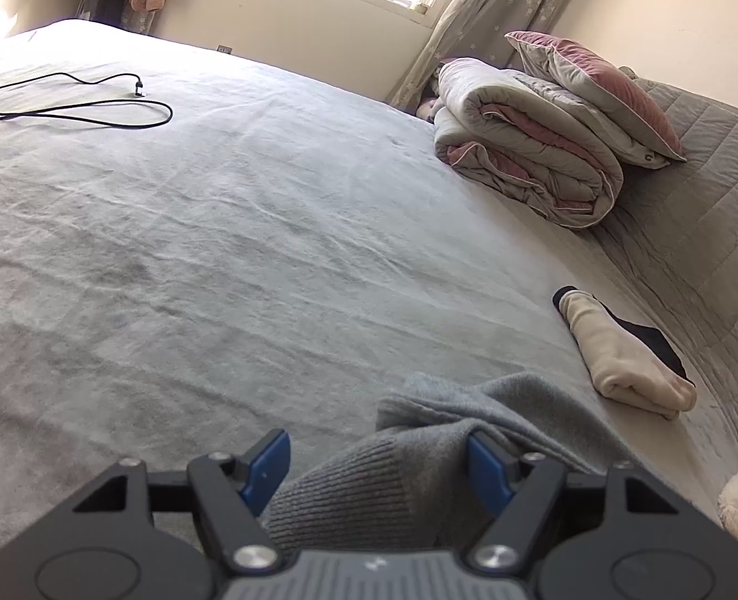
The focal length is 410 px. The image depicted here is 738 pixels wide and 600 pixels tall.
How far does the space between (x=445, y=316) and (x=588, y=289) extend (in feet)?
1.445

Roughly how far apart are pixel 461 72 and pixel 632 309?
0.799 m

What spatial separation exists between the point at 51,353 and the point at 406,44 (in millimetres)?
2441

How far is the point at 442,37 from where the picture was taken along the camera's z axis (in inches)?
74.88

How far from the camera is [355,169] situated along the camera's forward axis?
0.655m

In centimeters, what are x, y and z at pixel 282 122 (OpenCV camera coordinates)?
(-16.1, -33.4, 71.2)

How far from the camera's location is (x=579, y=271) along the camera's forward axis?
2.506 feet

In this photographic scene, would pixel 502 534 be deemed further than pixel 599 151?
No

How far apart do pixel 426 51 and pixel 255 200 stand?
6.684 ft

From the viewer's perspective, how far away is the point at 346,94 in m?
1.247

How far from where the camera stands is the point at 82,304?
9.22 inches

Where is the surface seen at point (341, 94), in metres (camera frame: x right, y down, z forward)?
(-0.089, -0.667, 1.214)

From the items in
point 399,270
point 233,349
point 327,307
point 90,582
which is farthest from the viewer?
point 399,270

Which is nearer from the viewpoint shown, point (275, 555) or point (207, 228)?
point (275, 555)

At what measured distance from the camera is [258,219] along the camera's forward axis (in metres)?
0.409

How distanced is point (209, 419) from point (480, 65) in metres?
1.249

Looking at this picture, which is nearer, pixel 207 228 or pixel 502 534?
pixel 502 534

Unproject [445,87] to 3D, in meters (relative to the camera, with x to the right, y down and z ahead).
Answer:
(0.231, -0.663, 1.143)

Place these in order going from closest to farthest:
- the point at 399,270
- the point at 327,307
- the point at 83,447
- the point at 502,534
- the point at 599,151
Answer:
the point at 502,534
the point at 83,447
the point at 327,307
the point at 399,270
the point at 599,151

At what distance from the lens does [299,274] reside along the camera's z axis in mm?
366

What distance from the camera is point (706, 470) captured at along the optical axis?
1.327 feet

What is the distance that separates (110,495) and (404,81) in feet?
8.080

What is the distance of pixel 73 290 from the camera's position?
9.42 inches
